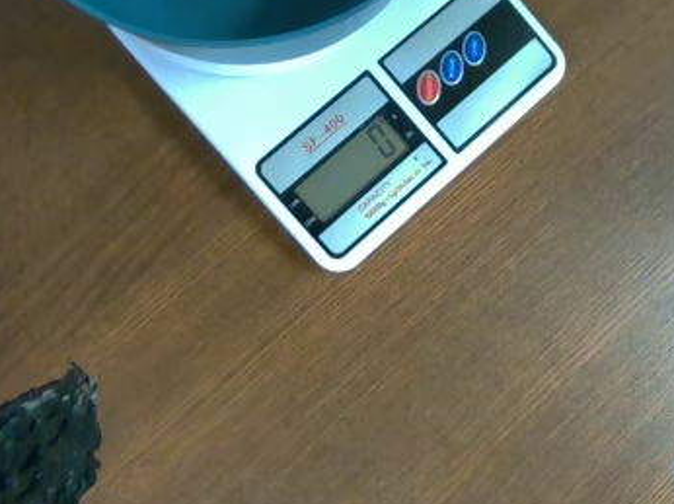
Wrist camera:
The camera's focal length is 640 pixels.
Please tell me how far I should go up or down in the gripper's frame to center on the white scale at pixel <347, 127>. down by 2.5 centimetres
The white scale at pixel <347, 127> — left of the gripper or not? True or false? true
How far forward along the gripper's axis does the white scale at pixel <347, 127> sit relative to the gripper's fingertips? roughly 19.9 centimetres
